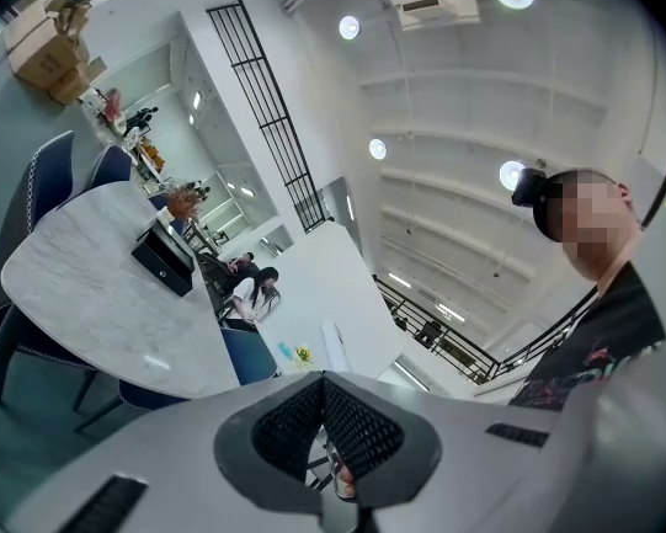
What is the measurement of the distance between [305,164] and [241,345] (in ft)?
14.736

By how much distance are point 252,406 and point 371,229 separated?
6844 millimetres

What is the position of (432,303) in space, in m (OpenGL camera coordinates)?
(3.722, -1.333, -6.462)

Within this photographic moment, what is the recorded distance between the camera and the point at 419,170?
453.2 cm

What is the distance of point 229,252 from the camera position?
3.865m

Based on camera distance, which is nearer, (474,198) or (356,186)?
(474,198)

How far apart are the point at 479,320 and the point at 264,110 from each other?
8.556 metres

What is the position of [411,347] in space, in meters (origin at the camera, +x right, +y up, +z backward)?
(1.910, -1.920, -4.075)

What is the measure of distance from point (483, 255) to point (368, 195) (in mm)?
3829

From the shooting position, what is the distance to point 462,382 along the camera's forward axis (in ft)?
11.817

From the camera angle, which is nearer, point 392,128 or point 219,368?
point 219,368

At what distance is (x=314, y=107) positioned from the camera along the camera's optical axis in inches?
142.51

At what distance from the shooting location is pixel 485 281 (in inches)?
186.40

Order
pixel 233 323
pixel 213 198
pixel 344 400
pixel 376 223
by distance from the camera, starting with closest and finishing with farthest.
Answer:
pixel 344 400, pixel 233 323, pixel 213 198, pixel 376 223

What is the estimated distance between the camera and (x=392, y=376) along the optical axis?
3.697 metres

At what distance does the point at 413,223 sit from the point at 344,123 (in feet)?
11.604

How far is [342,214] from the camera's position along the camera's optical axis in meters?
6.111

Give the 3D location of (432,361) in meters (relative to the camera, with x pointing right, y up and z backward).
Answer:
(2.431, -2.239, -3.904)

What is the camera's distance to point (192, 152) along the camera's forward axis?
4.150 metres

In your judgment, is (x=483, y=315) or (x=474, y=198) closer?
(x=474, y=198)

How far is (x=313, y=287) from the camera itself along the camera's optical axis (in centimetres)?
348.5

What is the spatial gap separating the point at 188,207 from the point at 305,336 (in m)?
2.457

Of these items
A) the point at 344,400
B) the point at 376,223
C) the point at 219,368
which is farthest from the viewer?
the point at 376,223
